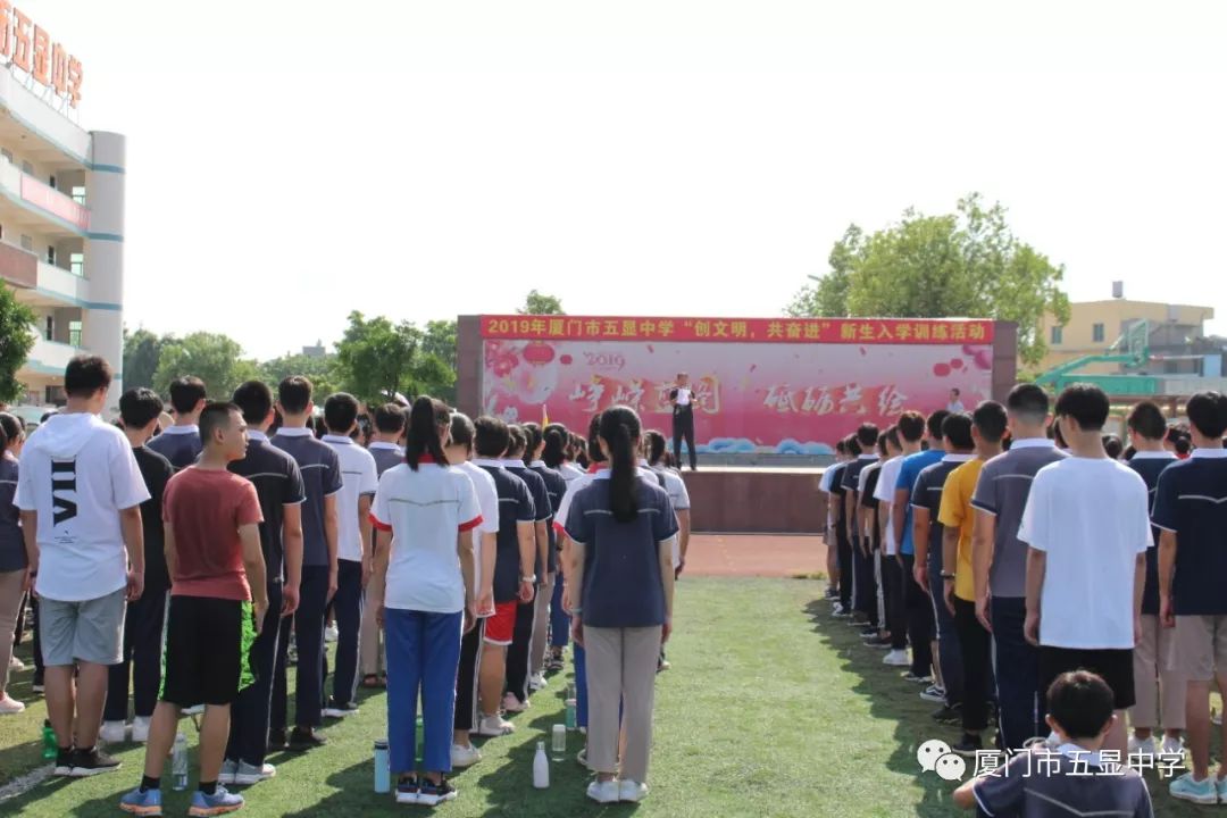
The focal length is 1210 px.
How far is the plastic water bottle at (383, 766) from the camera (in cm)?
603.5
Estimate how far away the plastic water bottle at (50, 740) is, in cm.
656.2
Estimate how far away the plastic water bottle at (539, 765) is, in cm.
618.0
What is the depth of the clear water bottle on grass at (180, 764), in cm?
603.1
